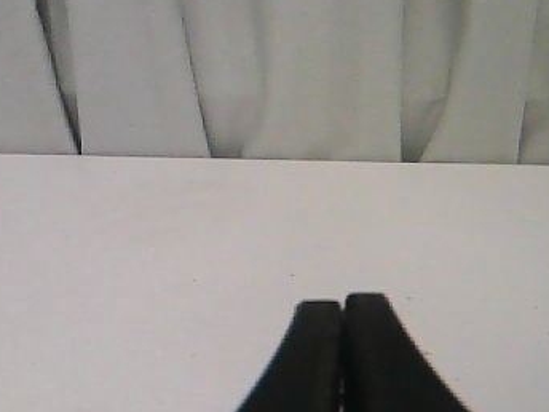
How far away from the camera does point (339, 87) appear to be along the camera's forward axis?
648mm

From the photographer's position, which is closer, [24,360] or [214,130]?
[24,360]

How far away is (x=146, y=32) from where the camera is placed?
63.8 cm

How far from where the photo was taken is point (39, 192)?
0.654 meters

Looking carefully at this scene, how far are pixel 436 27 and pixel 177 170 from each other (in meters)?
0.250

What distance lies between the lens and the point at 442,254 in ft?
1.803

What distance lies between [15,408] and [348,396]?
36.9 cm

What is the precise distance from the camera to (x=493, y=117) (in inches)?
25.43

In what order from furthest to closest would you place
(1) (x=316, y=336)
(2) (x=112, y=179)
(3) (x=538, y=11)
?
(2) (x=112, y=179) → (3) (x=538, y=11) → (1) (x=316, y=336)

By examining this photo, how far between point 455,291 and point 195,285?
172mm

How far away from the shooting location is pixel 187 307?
506mm

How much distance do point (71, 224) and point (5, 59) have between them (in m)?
0.160

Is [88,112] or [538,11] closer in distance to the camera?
[538,11]

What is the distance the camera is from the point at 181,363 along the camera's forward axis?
45.8 centimetres

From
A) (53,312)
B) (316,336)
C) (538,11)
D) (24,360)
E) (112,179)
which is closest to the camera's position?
(316,336)

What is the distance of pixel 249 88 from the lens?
0.664 m

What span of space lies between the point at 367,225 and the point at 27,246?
0.244 m

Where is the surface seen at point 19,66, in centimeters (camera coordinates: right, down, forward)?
(-20.7, -11.5, 66.8)

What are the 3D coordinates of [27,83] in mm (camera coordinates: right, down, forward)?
(-203, -102, 677)

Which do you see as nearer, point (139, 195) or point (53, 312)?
point (53, 312)

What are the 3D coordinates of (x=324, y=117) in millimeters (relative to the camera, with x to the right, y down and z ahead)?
(43, -76, 665)

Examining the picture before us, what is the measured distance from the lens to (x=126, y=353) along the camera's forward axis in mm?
469

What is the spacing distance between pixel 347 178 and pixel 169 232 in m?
0.160
